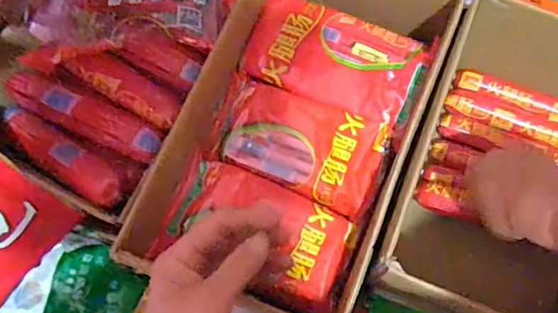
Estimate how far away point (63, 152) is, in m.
0.53
